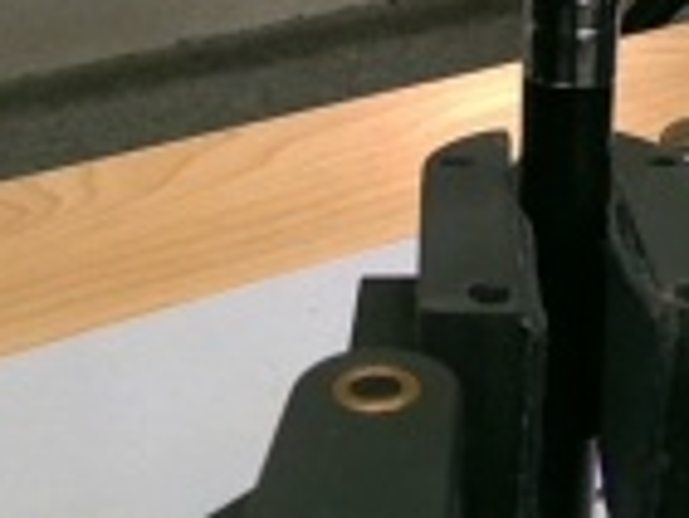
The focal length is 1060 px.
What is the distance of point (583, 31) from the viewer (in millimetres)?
90

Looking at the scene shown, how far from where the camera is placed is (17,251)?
0.373 metres

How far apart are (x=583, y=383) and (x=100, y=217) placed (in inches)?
12.27

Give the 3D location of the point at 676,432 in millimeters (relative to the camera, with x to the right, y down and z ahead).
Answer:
(25, 13, 78)

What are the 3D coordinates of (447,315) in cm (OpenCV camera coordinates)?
(0.8, 0.4, 7.9)

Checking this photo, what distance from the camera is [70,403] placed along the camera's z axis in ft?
1.008

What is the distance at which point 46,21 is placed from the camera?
4.852ft

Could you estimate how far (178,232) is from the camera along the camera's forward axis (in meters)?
0.383

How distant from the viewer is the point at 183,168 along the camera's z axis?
0.405m

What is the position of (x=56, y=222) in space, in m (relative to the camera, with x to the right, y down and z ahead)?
(-0.100, -0.014, 0.383)

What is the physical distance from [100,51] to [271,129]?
108.7 cm

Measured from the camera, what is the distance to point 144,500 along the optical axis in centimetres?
28.7

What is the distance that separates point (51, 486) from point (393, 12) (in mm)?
1332

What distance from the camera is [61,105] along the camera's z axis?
136.6cm

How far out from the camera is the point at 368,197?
0.398 metres

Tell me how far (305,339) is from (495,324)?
0.814ft

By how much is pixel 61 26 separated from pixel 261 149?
115.3cm
